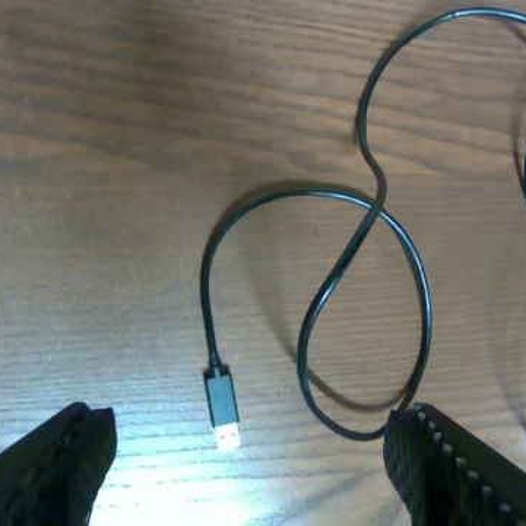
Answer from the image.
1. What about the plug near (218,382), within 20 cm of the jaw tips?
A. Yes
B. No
A.
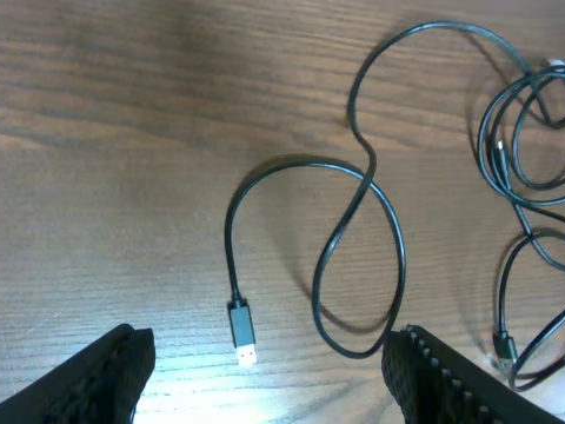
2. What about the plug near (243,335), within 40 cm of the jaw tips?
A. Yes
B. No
A.
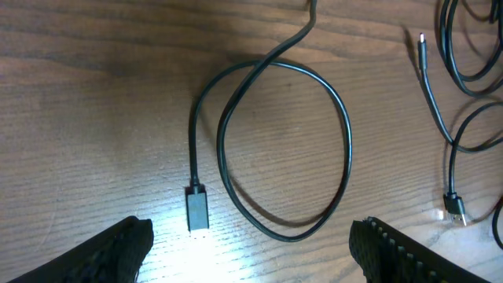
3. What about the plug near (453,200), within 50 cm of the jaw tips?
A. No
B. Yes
B.
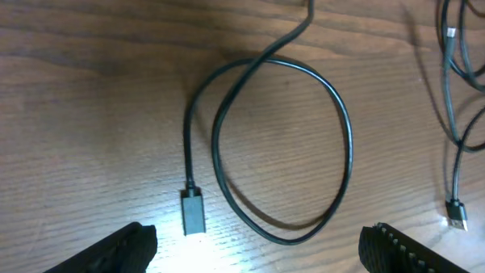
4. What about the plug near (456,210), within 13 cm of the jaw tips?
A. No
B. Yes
A.
